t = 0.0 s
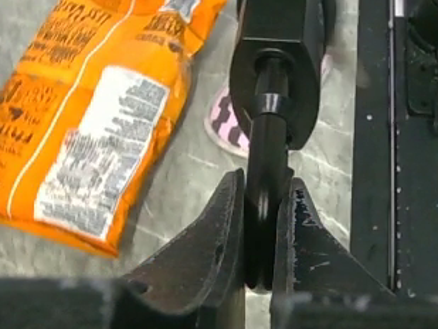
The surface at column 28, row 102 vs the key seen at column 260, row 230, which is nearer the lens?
The key seen at column 260, row 230
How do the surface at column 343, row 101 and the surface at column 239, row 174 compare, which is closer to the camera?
The surface at column 239, row 174
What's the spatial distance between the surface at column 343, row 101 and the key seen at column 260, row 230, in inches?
Approx. 17.2 inches
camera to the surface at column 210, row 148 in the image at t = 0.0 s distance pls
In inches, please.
Approx. 20.0 inches
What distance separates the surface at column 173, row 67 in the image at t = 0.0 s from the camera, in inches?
Approx. 19.7 inches
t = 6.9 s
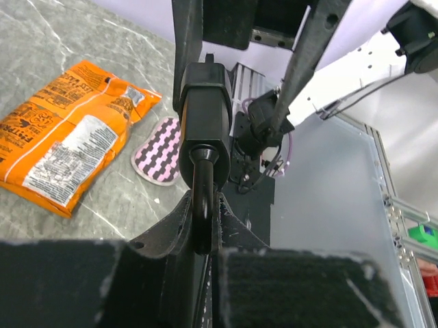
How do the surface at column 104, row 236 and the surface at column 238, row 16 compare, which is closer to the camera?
The surface at column 238, row 16
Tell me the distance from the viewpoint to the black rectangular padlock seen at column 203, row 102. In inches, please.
Approx. 4.9 inches
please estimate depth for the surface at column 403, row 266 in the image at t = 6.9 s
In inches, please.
Approx. 26.0 inches
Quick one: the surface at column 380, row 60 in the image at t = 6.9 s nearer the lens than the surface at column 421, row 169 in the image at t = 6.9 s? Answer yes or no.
Yes
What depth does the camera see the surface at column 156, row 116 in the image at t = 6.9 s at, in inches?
Approx. 21.3 inches
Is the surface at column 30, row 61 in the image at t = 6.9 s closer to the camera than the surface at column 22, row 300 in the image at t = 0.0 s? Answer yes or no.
No
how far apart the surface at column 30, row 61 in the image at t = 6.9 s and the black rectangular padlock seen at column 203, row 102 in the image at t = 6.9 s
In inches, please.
Approx. 19.9 inches
